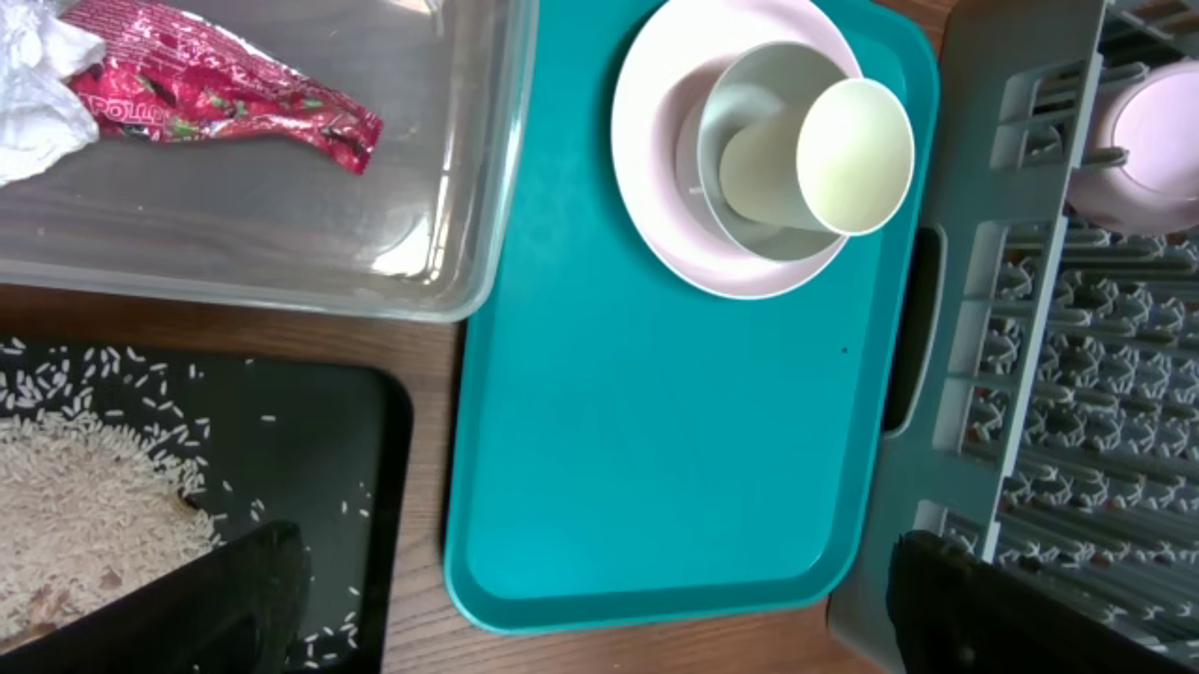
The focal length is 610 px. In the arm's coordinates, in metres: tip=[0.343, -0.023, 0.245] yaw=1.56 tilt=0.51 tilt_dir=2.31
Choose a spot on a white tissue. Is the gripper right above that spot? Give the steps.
White tissue: at (51, 49)
Where the gripper would land: (420, 348)
Gap right in the image ~ -0.129 m
Gap up in the image ~ 0.119 m
Image right, in the arm's axes = (cos(yaw), sin(yaw)) = (cos(1.56), sin(1.56)) = (0.011, 1.000)
Image up, in the arm's axes = (-sin(yaw), cos(yaw)) = (-1.000, 0.011)
Move = gap right * image right + gap up * image up = -0.129 * (0.011, 1.000) + 0.119 * (-1.000, 0.011) = (-0.120, -0.128) m
Target = tip + move = (0.343, -0.023) + (-0.120, -0.128) = (0.223, -0.151) m
Length of the move = sqrt((-0.120)**2 + (-0.128)**2) = 0.175 m
Lined up (within 0.02 m)? 0.175 >= 0.02, so no
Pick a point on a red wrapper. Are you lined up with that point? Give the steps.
Red wrapper: at (184, 85)
Where the gripper would land: (420, 348)
Gap right in the image ~ -0.095 m
Gap up in the image ~ 0.117 m
Image right, in the arm's axes = (cos(yaw), sin(yaw)) = (cos(1.56), sin(1.56)) = (0.011, 1.000)
Image up, in the arm's axes = (-sin(yaw), cos(yaw)) = (-1.000, 0.011)
Move = gap right * image right + gap up * image up = -0.095 * (0.011, 1.000) + 0.117 * (-1.000, 0.011) = (-0.118, -0.094) m
Target = tip + move = (0.343, -0.023) + (-0.118, -0.094) = (0.225, -0.117) m
Length of the move = sqrt((-0.118)**2 + (-0.094)**2) = 0.151 m
Lined up (within 0.02 m)? 0.151 >= 0.02, so no
